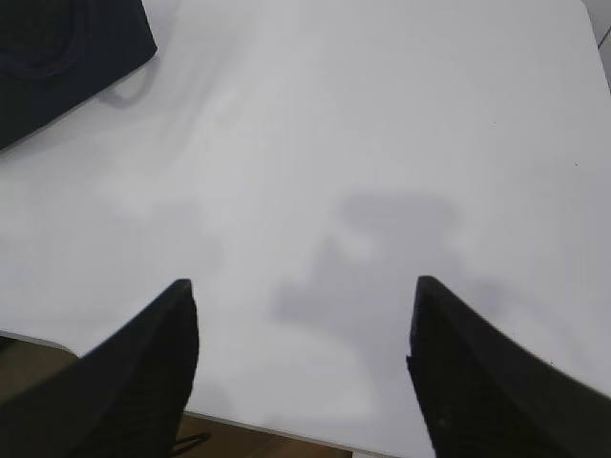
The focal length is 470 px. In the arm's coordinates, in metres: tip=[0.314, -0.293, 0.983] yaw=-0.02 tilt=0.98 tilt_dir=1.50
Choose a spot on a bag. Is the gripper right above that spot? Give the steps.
Bag: at (67, 50)
Going straight down, the gripper lands at: (274, 427)
Gap right in the image ≈ -0.179 m
Gap up in the image ≈ 0.278 m
Image right, in the arm's axes = (cos(yaw), sin(yaw)) = (cos(-0.02), sin(-0.02)) = (1.000, -0.020)
Image up, in the arm's axes = (-sin(yaw), cos(yaw)) = (0.020, 1.000)
Move = gap right · image right + gap up · image up = -0.179 · (1.000, -0.020) + 0.278 · (0.020, 1.000) = (-0.173, 0.282) m
New position = tip + move = (0.314, -0.293) + (-0.173, 0.282) = (0.141, -0.011) m
Length of the move = √((-0.173)² + 0.282²) = 0.331 m
Lined up (within 0.02 m)? 0.331 ≥ 0.02, so no
